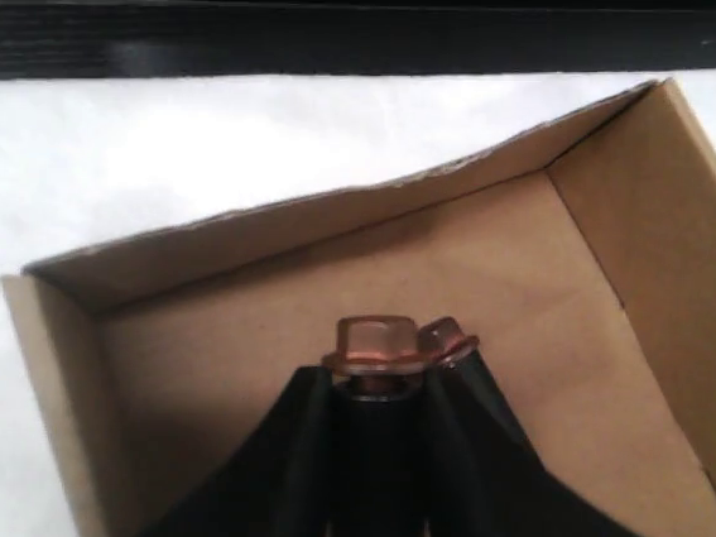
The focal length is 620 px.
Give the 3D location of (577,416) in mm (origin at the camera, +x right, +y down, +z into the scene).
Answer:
(64, 43, 182)

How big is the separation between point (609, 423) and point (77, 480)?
0.142 m

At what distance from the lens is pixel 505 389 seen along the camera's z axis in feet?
0.585

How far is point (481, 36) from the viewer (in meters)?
0.220

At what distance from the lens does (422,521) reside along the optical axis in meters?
0.110

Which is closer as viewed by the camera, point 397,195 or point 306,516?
point 306,516

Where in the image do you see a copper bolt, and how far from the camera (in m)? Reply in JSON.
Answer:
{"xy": [373, 345], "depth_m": 0.113}

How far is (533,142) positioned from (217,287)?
9.0 centimetres

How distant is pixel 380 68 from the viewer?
0.666 feet

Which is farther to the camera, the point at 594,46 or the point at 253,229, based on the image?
the point at 594,46

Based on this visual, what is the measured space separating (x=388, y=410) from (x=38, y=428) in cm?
8.7

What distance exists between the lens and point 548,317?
0.614ft

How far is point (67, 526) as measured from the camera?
0.144 meters

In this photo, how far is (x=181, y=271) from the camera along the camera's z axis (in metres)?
0.150

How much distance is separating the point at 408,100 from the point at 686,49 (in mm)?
129

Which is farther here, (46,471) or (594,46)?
(594,46)

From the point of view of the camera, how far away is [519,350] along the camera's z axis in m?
0.183

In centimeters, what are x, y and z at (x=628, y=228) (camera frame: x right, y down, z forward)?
(7.8, -1.2, 17.9)
